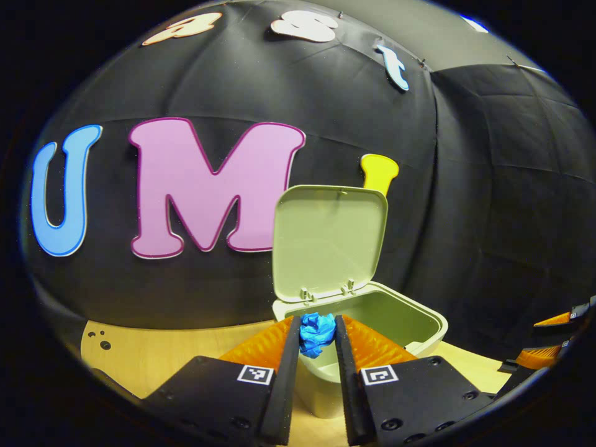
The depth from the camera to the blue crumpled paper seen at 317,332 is 4.5 inches.
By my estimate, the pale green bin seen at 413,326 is 9.1 inches from the camera.
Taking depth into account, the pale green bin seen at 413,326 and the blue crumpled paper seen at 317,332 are 8.8 inches apart.
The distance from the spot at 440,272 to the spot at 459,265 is 3.8 inches.
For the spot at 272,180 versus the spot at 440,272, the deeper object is the spot at 440,272.
